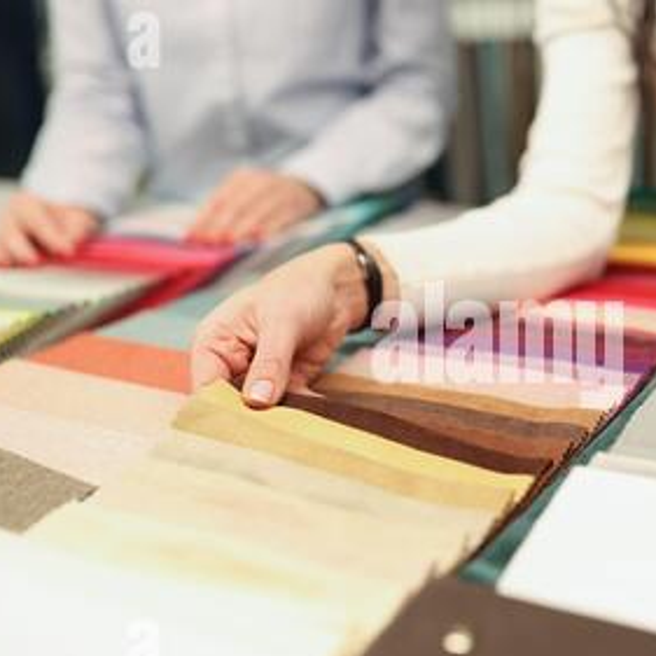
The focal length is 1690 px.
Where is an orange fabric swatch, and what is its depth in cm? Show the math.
Position in the image: (122, 363)
Edges: (33, 356), (190, 372)
Apparent size = √((190 - 33)² + (372 - 356)²) = 158 px
Actual size ≈ 9.7 cm
Distance from the camera = focal length · actual size / apparent size = 1690 · 9.7 / 158 = 103.8 cm
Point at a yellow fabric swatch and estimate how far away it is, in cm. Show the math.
Position in the image: (285, 524)
Edges: (108, 486), (458, 561)
Apparent size = √((458 - 108)² + (561 - 486)²) = 358 px
Actual size ≈ 17.4 cm
Distance from the camera = focal length · actual size / apparent size = 1690 · 17.4 / 358 = 82.1 cm
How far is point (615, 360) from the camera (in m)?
1.021
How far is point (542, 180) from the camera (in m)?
1.192
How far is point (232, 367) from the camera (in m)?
0.974
